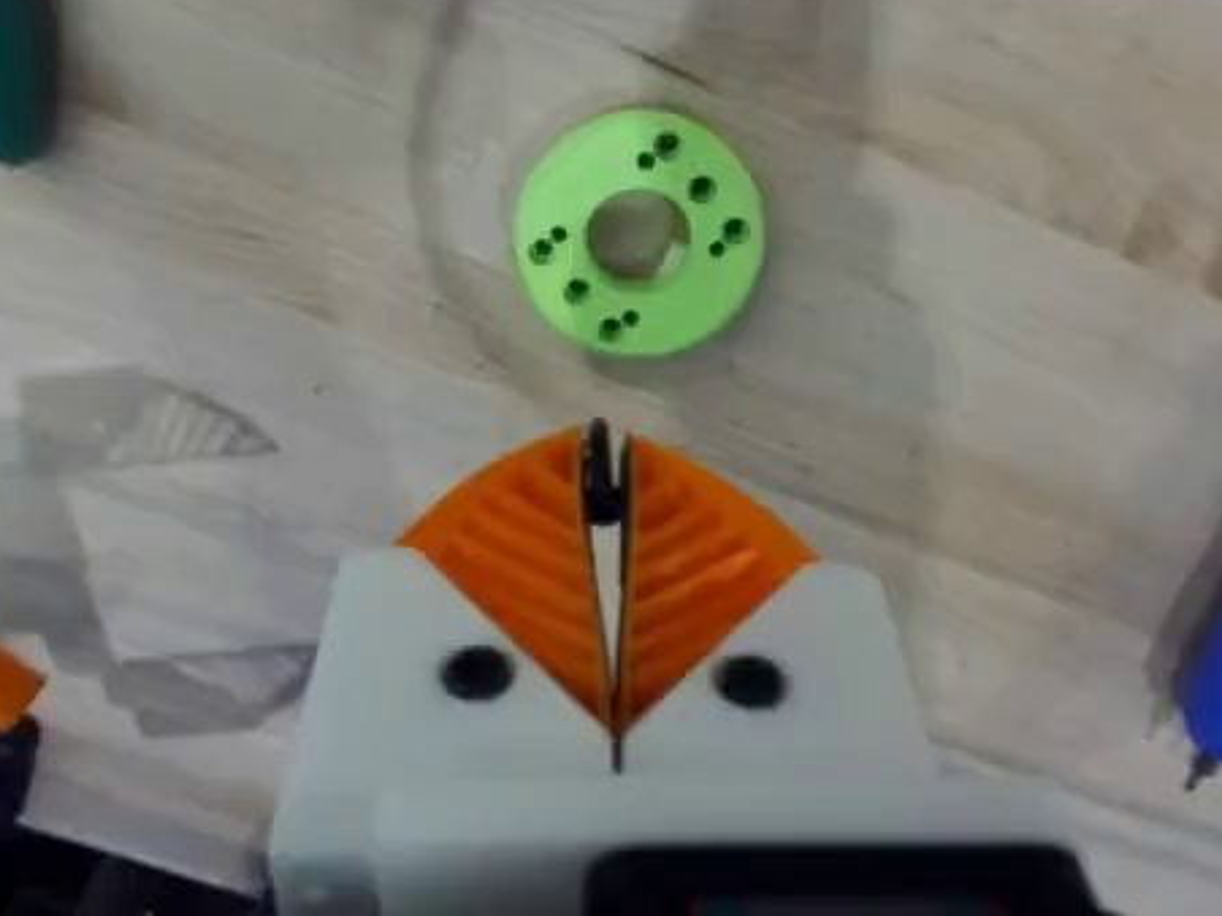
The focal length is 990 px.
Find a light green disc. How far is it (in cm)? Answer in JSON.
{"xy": [640, 147], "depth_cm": 33.9}
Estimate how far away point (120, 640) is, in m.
0.454
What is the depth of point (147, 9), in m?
0.346
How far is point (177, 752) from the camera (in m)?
0.479
